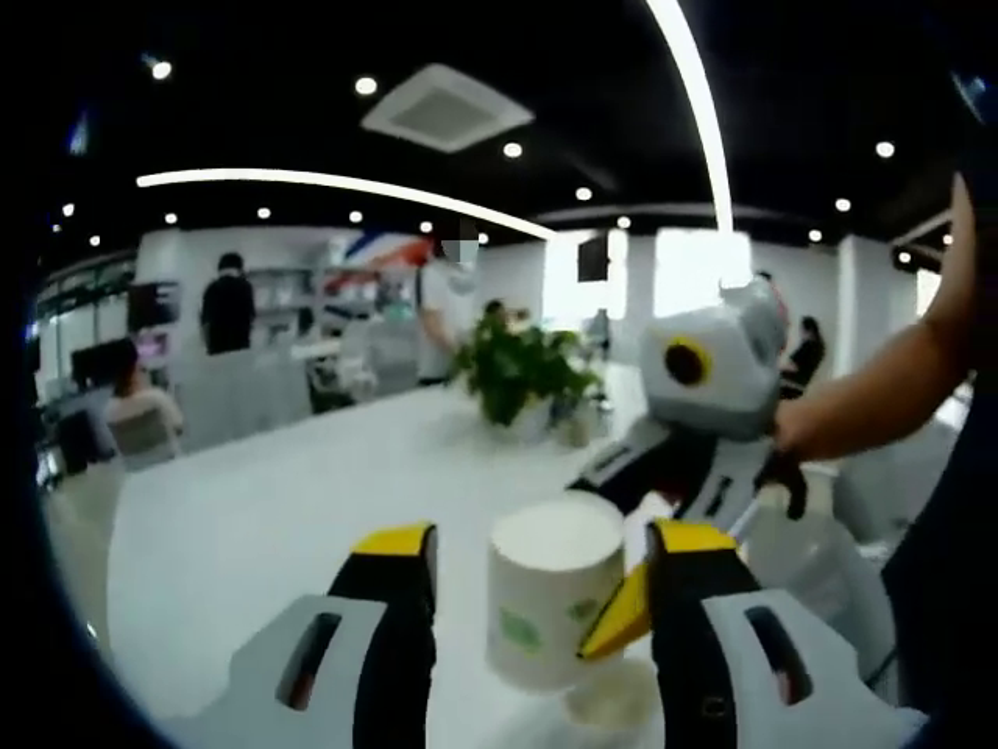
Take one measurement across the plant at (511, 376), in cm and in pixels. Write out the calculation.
True span ≈ 27.4 cm
Opposite edges: (480, 404), (562, 332)
Span in pixels = √((562 − 480)² + (404 − 332)²) = 109 px
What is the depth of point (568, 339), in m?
0.816
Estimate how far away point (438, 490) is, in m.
0.604
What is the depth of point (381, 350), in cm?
260.3
